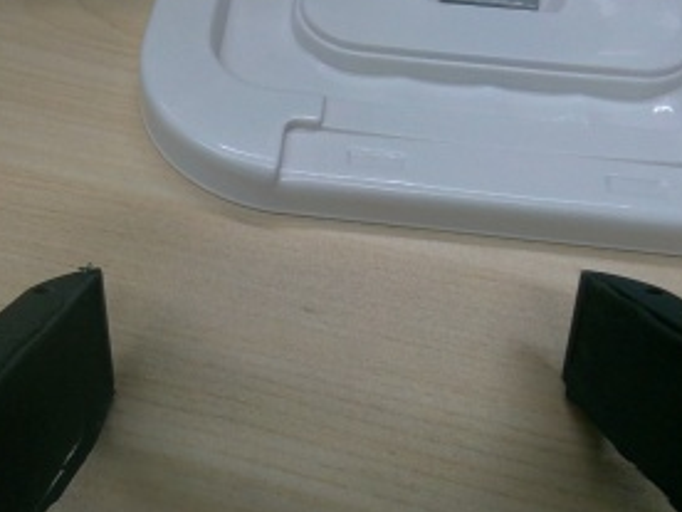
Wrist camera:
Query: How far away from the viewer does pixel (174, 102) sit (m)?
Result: 0.11
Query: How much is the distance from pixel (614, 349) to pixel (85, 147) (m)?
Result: 0.12
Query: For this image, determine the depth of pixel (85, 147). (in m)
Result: 0.12
